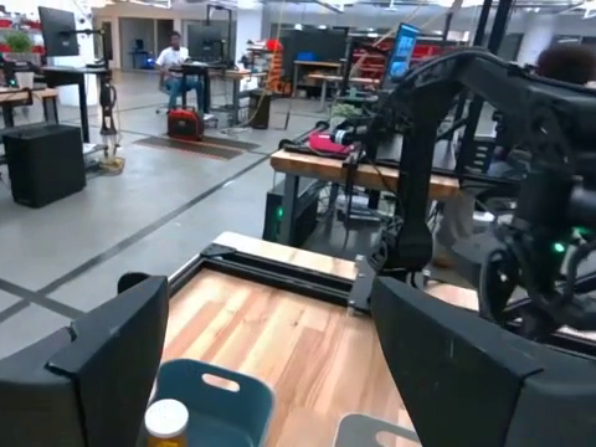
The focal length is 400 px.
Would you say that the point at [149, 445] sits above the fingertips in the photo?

No.

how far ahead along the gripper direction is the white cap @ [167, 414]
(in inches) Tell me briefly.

9.2 inches.

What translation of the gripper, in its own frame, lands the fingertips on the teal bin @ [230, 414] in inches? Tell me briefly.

Shift 1.0 inches left, 13.0 inches down and 11.4 inches forward.

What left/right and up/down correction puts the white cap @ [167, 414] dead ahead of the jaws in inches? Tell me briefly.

3.6 inches left and 10.8 inches down.

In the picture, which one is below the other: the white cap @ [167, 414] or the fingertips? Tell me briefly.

The white cap @ [167, 414] appears below the fingertips in the picture.

